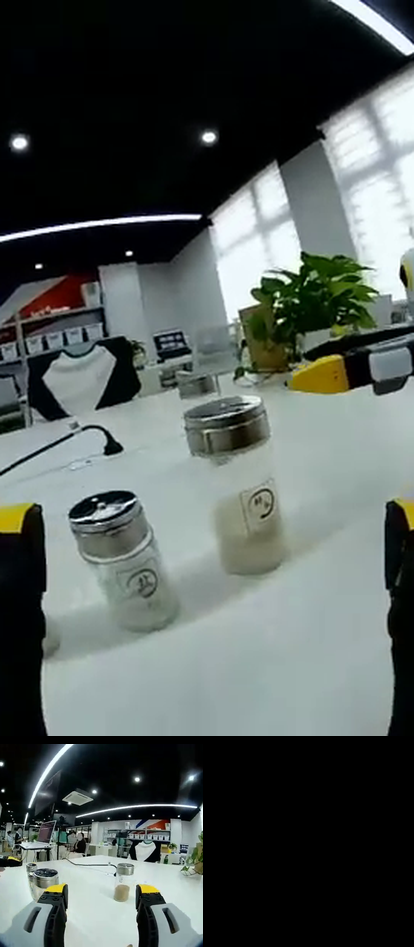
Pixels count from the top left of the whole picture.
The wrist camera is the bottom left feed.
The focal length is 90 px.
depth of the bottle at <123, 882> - 9.9 inches
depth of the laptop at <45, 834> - 30.8 inches
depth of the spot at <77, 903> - 8.8 inches
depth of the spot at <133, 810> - 184.0 inches
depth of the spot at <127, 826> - 207.0 inches
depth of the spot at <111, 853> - 164.2 inches
